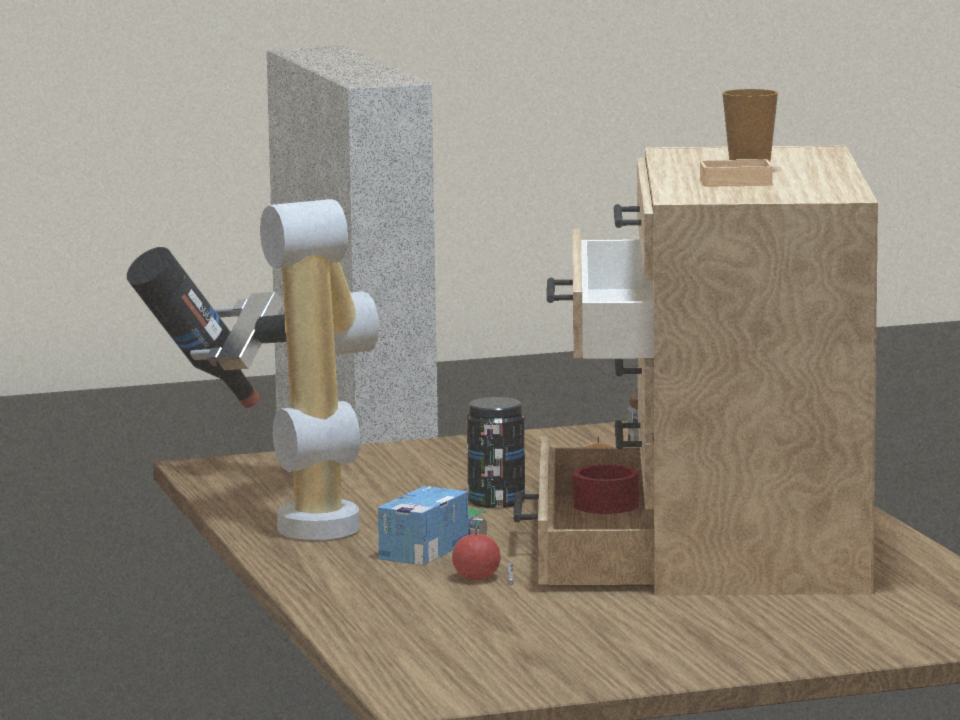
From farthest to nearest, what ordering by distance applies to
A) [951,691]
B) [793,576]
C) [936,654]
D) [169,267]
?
[951,691] > [169,267] > [793,576] > [936,654]

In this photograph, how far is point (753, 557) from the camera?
419.2 centimetres

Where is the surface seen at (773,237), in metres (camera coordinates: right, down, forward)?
(0.371, -0.155, 4.102)

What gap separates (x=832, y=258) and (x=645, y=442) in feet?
1.117

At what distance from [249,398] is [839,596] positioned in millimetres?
1119

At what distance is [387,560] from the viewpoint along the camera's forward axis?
14.390 ft

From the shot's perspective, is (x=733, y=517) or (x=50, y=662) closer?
(x=733, y=517)

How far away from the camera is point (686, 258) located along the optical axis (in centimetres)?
411.1

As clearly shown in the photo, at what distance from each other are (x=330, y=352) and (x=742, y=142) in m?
0.643

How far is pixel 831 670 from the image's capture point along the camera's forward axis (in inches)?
153.06

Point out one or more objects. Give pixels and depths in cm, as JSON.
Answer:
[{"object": "cup", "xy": [750, 122], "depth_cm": 429.2}]

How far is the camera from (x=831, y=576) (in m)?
4.195

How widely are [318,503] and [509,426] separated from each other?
31.2cm

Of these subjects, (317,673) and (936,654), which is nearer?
(936,654)

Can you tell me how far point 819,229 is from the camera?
4.098 metres

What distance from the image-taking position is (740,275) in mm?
4113

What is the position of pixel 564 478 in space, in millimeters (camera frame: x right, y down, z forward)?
(121, 170, 4654)

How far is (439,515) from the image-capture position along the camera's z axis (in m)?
4.387
